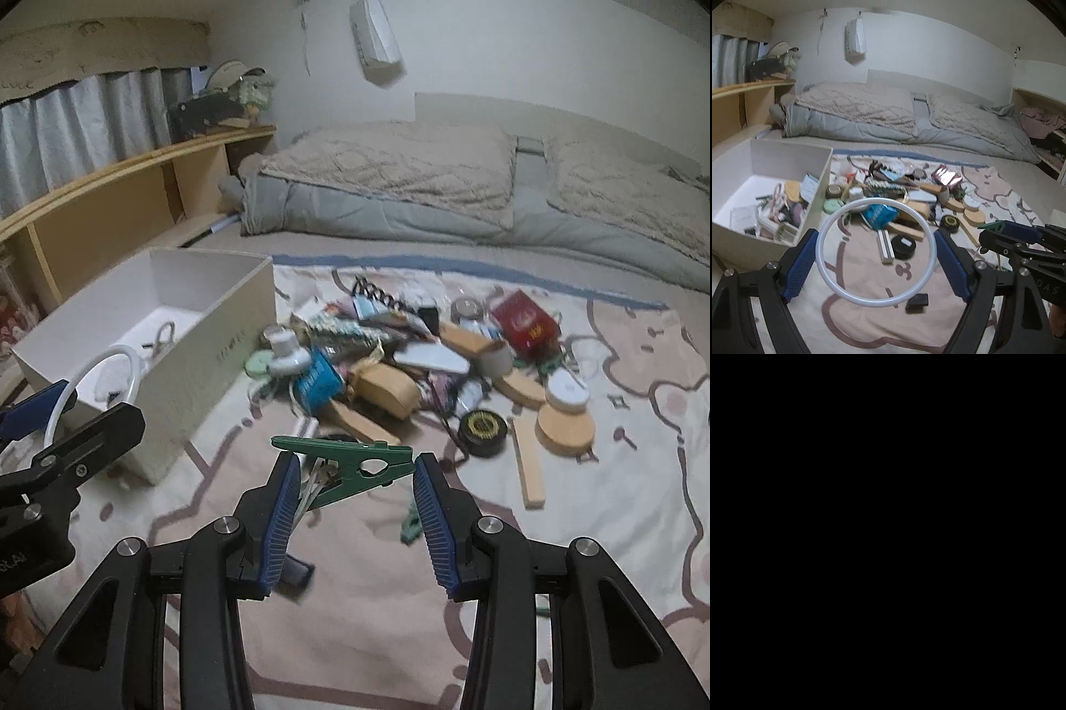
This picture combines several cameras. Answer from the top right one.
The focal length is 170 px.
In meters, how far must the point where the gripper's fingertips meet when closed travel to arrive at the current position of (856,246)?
0.18

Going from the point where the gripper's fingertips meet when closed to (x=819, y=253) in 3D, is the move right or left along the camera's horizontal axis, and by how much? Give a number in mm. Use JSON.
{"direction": "left", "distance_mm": 34}

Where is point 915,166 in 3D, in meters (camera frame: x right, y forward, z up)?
(0.094, 0.582, 0.037)

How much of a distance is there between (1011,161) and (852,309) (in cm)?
128.1

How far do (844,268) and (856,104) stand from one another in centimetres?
82.1

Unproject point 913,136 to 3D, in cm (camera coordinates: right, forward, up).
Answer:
(13.9, 88.9, 22.0)

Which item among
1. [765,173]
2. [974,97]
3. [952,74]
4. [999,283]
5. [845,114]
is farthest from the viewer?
[974,97]

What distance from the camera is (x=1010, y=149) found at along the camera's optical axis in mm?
975

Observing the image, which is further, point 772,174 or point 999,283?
point 772,174

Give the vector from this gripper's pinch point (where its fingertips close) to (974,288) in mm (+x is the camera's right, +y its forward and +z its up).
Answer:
(50, -74, -6)

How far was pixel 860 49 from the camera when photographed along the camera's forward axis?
0.88m

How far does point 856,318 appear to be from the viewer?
0.17 meters

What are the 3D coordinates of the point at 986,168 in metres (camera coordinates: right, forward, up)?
(0.451, 0.680, 0.042)

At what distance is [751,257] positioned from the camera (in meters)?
0.15

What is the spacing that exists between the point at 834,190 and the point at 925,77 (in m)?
1.17

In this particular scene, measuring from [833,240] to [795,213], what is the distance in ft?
0.30

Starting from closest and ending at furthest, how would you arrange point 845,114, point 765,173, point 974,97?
point 765,173
point 845,114
point 974,97

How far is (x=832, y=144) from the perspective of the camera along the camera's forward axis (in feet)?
2.46

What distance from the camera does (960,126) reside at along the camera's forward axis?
95.2cm

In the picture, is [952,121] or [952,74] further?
[952,74]

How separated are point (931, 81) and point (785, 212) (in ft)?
4.32

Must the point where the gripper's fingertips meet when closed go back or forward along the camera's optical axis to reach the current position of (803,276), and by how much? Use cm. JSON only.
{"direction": "back", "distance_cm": 5.7}

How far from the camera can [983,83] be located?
46.07 inches

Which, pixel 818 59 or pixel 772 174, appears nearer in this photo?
pixel 772 174

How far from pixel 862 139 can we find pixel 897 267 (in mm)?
683

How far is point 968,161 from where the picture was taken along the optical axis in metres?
0.82

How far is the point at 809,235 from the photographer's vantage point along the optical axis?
0.304 feet
